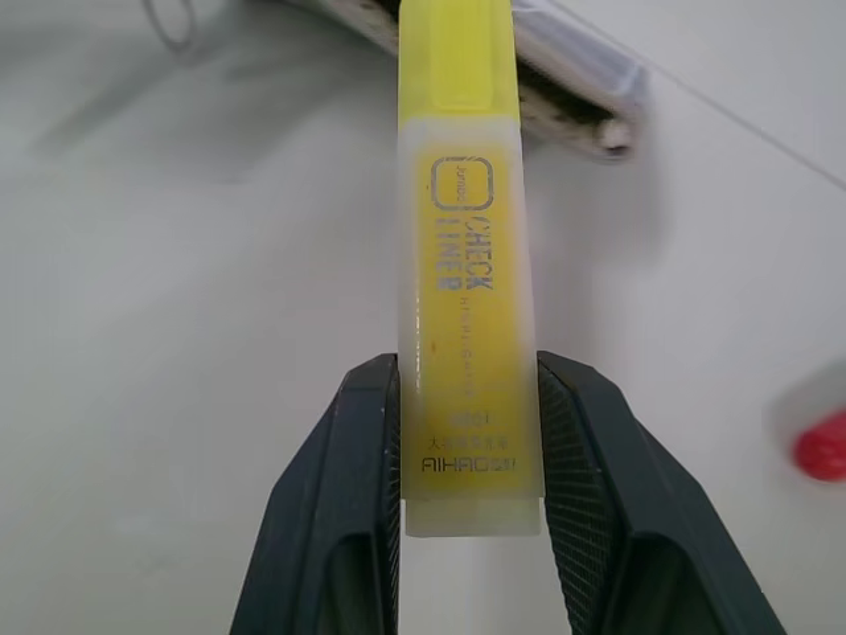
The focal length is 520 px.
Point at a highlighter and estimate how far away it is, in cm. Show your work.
Location: (463, 252)
Edges: (402, 269), (528, 266)
Apparent size = sqrt((528 - 402)^2 + (269 - 266)^2) = 126 px
Actual size ≈ 2.2 cm
Distance = focal length * actual size / apparent size = 520 * 2.2 / 126 = 9.1 cm
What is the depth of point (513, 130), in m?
0.10
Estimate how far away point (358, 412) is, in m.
0.07
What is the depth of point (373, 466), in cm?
6.4
